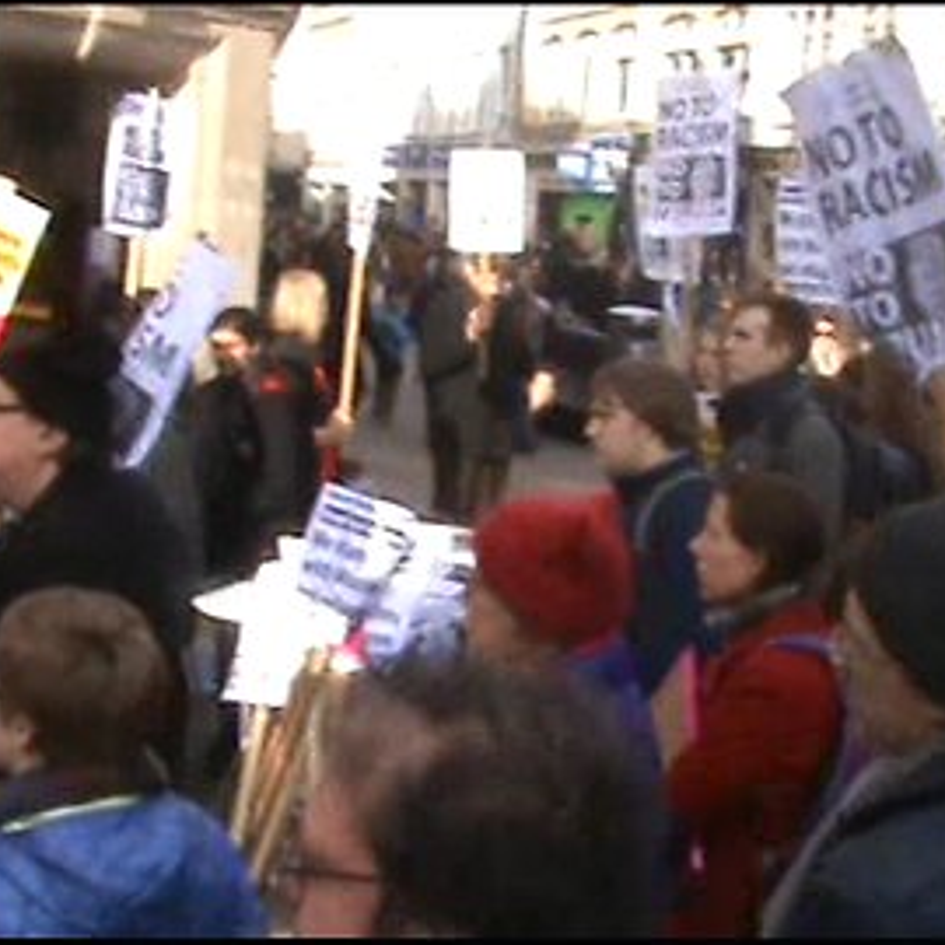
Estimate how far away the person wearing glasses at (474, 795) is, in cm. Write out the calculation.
Edges: (302, 805), (661, 805)
Physical size ≈ 28.2 cm
Size in the image = 661 - 302 = 359 px
Focal length ≈ 2600 px
Distance = focal length * physical size / size in the image = 2600 * 28.2 / 359 = 204.2 cm
